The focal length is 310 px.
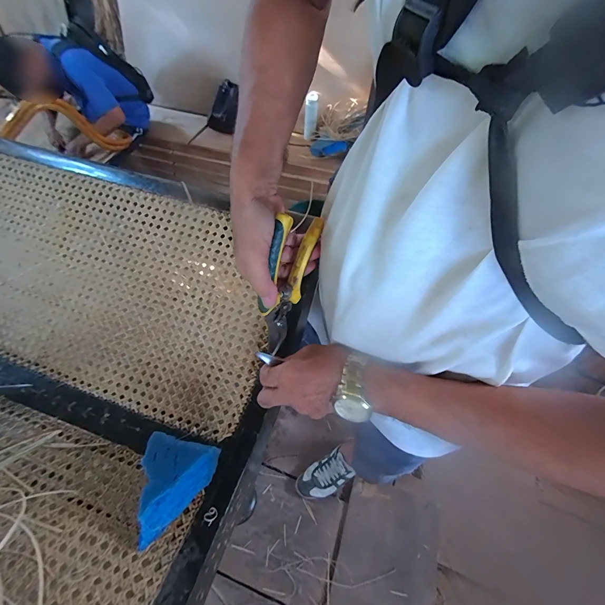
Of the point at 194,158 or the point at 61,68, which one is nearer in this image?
the point at 61,68

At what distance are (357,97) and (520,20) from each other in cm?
177.7

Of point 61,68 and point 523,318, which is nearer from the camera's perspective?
point 523,318

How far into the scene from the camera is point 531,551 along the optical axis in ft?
3.439

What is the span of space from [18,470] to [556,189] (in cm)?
55.2

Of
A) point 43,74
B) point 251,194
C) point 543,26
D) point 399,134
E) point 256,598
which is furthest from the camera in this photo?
point 43,74

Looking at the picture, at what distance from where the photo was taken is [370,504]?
3.343ft

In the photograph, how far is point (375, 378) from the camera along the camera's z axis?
1.061 ft

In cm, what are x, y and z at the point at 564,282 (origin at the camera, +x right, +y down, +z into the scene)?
(12.8, -1.0, 15.2)

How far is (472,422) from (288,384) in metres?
0.182

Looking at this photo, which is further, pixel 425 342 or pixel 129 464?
pixel 129 464

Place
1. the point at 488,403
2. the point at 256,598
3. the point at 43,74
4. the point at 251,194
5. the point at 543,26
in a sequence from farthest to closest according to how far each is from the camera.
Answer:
the point at 43,74
the point at 256,598
the point at 251,194
the point at 488,403
the point at 543,26

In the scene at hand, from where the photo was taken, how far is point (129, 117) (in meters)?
1.580

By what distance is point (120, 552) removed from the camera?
0.322m

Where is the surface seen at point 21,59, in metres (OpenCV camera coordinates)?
(-1.081, -0.933, 1.194)

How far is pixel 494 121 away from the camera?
0.491 feet

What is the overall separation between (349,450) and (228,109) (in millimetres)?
1798

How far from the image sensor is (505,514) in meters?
1.060

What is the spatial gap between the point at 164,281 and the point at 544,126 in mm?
444

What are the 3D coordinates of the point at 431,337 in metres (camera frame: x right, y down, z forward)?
(0.117, 0.031, 0.280)

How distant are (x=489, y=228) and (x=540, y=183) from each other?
0.048m

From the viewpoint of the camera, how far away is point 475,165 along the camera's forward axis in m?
0.171

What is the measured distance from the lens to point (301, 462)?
3.587 feet
